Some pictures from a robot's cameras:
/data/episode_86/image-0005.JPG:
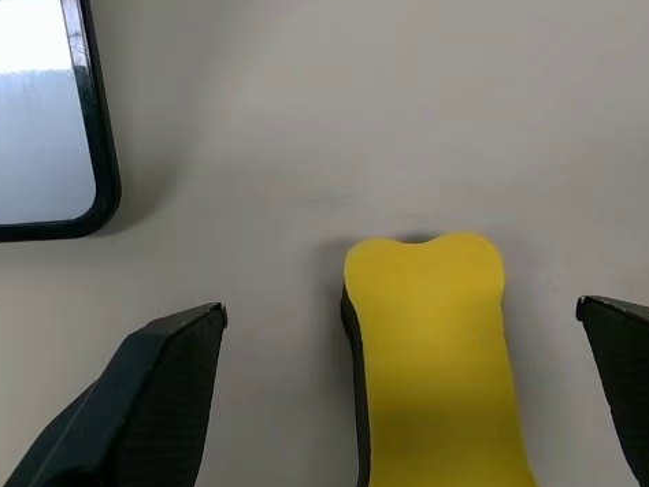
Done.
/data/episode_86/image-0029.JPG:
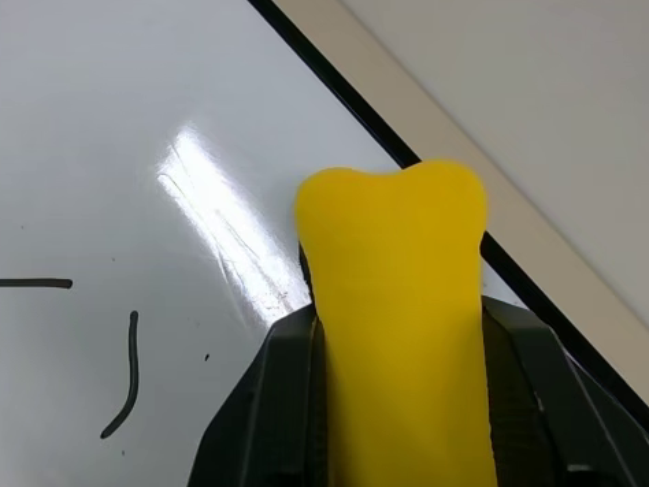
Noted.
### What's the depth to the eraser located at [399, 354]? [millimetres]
86 mm

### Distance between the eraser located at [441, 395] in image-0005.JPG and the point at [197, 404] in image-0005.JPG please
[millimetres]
50 mm

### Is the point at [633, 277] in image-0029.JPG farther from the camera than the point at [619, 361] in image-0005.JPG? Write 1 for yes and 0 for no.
1

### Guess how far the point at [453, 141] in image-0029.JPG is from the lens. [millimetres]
124 mm

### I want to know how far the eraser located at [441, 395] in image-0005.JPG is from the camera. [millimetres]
110 mm

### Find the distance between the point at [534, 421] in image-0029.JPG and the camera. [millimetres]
65 mm

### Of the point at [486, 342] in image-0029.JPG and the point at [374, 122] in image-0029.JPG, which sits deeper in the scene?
The point at [374, 122] in image-0029.JPG

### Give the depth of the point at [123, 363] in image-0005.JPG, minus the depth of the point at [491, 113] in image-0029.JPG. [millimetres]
-54 mm

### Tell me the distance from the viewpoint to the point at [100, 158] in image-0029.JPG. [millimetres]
125 mm

